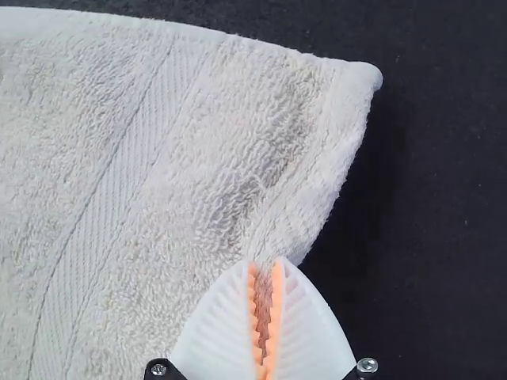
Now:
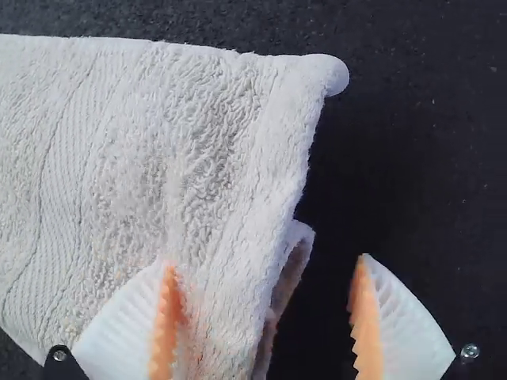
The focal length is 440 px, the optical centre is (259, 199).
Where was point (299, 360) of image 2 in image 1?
out of view
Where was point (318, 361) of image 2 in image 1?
out of view
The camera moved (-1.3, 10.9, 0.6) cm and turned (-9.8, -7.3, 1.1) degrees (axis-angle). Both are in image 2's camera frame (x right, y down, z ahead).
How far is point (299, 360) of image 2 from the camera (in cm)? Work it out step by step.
In image 1: out of view, so can't triangulate
Estimated depth ≈ 11.3 cm
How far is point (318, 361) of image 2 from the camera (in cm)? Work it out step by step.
In image 1: out of view, so can't triangulate
Estimated depth ≈ 11.2 cm
